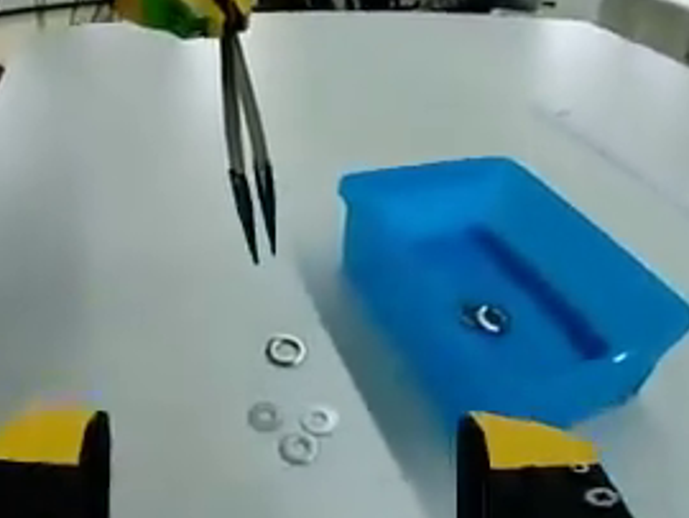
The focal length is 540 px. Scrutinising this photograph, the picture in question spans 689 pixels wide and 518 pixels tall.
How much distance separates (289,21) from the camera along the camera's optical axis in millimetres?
785

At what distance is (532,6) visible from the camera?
2.238 meters

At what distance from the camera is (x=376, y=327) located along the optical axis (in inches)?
10.81

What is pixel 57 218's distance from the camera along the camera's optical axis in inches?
12.34

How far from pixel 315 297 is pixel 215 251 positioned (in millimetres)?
68

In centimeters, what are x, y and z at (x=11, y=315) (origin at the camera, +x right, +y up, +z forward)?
(-17.1, -3.5, 24.3)

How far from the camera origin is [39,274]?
0.885 feet

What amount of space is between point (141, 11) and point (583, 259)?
0.250 m

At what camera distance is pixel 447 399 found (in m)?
0.226

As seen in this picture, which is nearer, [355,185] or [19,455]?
[19,455]

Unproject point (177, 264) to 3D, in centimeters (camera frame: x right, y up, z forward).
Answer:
(-9.4, -0.4, 29.6)

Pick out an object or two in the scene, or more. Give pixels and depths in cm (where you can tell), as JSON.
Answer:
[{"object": "tweezers", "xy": [248, 154]}, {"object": "container", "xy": [593, 348], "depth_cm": 26.6}, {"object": "washers", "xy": [287, 353], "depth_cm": 25.3}]

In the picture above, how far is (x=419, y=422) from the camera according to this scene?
0.229 m

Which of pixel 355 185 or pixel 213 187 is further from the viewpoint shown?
pixel 213 187

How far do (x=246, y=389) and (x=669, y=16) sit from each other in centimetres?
333.4

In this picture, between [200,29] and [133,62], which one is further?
[133,62]

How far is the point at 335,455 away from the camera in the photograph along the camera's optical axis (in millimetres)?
211

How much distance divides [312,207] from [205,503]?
21.7 centimetres
